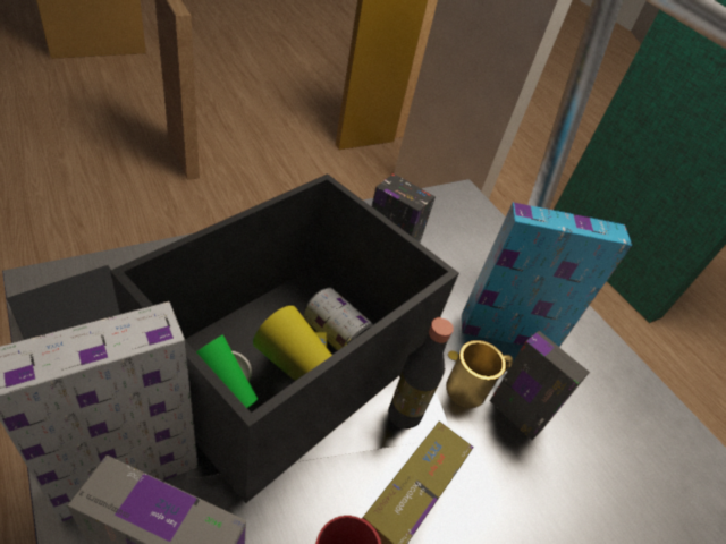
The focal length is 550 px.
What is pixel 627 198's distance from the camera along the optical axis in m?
2.308

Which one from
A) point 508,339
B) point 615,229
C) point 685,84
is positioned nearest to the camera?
point 615,229

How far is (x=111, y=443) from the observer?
0.646 metres

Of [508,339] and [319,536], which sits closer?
[319,536]

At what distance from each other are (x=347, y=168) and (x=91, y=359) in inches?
91.70

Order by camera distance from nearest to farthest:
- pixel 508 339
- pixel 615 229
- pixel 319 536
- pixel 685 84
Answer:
pixel 319 536
pixel 615 229
pixel 508 339
pixel 685 84

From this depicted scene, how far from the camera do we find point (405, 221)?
1052mm

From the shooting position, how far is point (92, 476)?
560 millimetres

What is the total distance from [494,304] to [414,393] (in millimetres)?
264

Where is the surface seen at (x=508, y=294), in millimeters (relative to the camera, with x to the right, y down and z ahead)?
(256, 39, 968)

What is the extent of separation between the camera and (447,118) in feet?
7.501

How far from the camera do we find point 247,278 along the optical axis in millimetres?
964

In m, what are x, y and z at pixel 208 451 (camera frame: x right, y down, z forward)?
(-0.222, 0.258, 0.790)

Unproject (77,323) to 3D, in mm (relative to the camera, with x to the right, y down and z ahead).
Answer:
(-459, 83, 886)

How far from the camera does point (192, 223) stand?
2.317m

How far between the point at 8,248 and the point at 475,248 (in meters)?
1.781

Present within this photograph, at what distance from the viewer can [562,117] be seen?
0.962m

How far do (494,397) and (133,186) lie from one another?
2010 millimetres

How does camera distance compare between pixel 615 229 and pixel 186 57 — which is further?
pixel 186 57

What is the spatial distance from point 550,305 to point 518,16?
1263 mm

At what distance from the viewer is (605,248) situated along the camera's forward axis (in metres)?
0.874

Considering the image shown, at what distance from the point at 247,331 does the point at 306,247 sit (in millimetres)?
194
